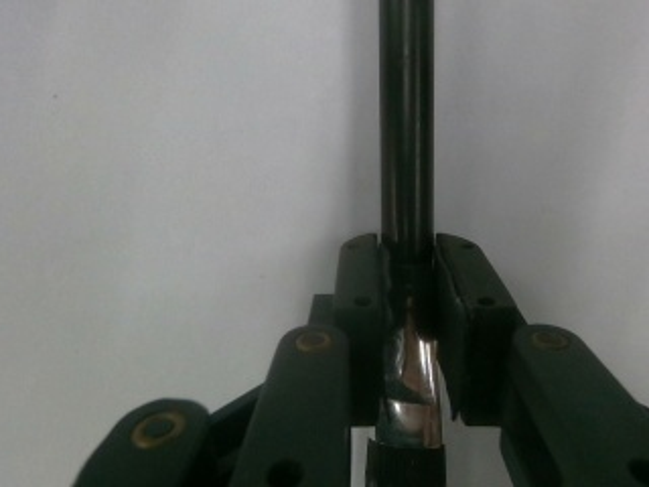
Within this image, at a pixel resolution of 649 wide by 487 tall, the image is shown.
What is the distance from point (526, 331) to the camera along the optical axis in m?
0.068

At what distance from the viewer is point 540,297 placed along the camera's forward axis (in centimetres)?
10.7

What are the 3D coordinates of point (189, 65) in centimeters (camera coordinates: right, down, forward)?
(-3.0, -4.1, 10.3)

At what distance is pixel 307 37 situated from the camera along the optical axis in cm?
10.2

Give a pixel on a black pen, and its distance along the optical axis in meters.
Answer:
(406, 122), 0.079 meters

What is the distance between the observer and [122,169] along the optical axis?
106mm

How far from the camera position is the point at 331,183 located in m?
0.106

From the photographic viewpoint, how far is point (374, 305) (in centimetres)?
7.2

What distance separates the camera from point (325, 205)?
10.6 cm

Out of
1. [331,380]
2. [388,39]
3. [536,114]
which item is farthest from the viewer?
[536,114]

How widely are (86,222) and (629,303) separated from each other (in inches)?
5.37

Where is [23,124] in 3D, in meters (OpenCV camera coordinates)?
(-0.068, -0.027, 0.106)

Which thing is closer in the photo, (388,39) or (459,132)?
(388,39)

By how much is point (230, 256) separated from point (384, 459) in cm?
5.7

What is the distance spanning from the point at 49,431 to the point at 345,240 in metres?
0.087

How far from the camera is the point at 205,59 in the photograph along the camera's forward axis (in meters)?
0.103

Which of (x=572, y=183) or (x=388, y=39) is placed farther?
(x=572, y=183)
